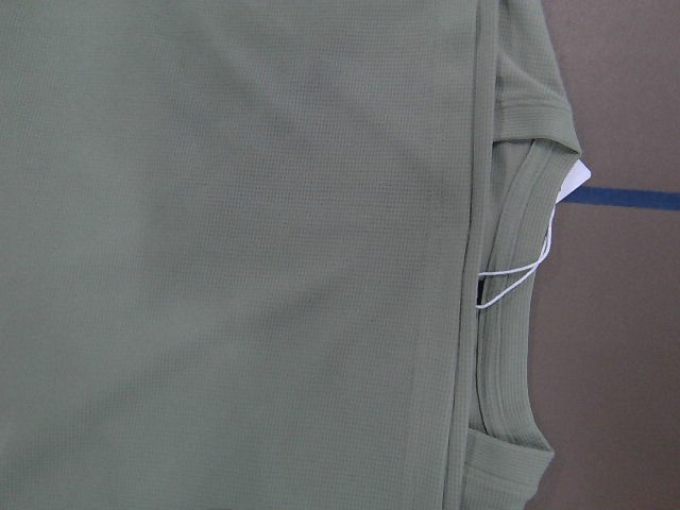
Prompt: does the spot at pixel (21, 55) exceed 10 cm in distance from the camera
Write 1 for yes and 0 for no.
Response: 1

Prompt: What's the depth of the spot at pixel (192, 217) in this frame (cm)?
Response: 28.6

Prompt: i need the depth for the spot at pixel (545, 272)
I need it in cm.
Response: 26.8

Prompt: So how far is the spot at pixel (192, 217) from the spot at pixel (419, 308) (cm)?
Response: 14.0

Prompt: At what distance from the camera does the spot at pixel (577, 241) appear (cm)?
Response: 26.7

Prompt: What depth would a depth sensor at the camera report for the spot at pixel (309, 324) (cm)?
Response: 27.6

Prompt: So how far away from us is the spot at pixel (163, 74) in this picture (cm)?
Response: 29.5

